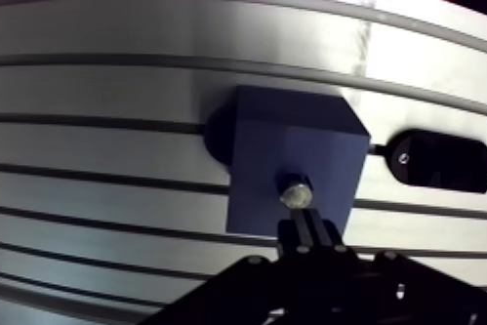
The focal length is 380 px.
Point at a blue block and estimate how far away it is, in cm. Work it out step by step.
Location: (301, 136)
Edges: (232, 159), (361, 168)
Span in the image = sqrt((361 - 232)**2 + (168 - 159)**2) = 129 px
Actual span ~ 7.3 cm
Depth = focal length * actual span / span in the image = 380 * 7.3 / 129 = 21.5 cm
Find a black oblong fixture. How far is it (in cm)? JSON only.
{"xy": [434, 159], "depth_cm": 25.5}
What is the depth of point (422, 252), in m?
0.329
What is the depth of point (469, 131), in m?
0.259
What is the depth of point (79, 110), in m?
0.265
